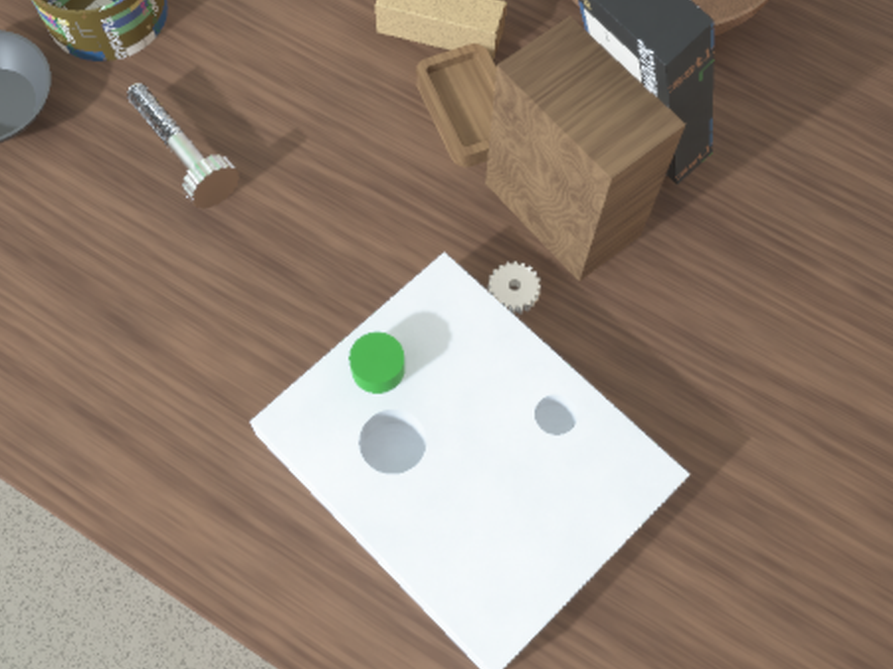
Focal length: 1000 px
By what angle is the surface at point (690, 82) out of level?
about 90°
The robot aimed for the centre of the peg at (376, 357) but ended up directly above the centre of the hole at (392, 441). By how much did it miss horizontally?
about 4.8 centimeters
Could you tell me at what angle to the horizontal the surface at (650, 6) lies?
about 20°
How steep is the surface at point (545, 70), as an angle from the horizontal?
about 0°
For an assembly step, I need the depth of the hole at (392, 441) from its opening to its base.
about 2.8 centimeters
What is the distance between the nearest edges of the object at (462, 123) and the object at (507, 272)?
about 8.4 centimeters
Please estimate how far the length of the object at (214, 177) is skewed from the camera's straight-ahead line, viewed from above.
about 41°
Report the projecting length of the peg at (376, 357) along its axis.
about 1.9 centimeters
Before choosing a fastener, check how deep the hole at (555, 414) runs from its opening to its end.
about 1.8 centimeters
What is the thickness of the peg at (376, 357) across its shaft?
about 3.4 centimeters
